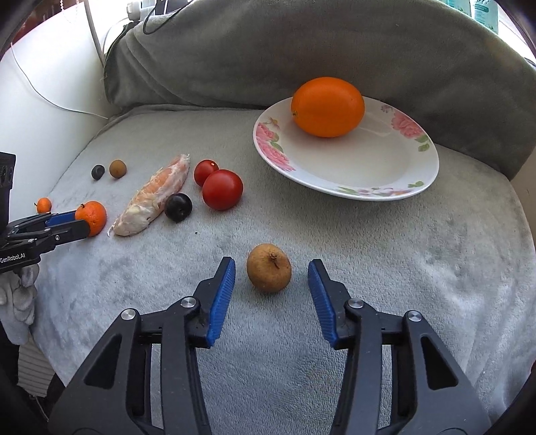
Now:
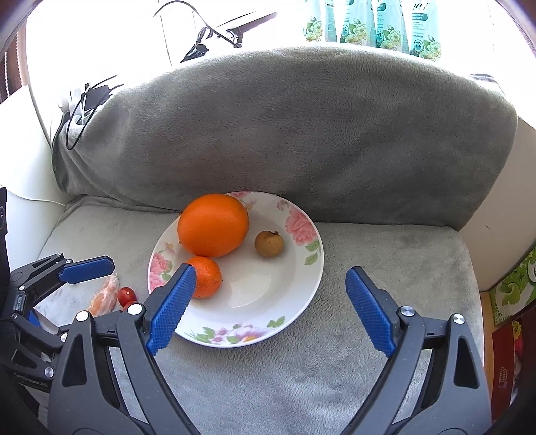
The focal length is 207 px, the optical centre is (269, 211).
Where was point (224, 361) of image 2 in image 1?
[352, 239]
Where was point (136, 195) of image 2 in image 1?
[216, 90]
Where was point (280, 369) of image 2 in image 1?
[412, 248]
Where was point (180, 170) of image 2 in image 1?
[292, 59]
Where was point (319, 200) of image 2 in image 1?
[415, 114]
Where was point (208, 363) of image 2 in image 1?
[331, 242]
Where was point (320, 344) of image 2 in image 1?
[438, 227]
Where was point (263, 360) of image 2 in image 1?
[395, 238]
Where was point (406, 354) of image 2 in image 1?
on the gripper
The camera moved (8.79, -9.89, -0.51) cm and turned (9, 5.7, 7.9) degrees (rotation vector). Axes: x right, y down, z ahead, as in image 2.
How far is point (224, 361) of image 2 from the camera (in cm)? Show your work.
Match in image 1: (352, 239)
Lens distortion: too large to triangulate
Depth: about 14.3 cm
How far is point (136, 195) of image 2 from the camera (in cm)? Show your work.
Match in image 1: (216, 90)
Lens distortion: too large to triangulate
Depth: about 28.4 cm
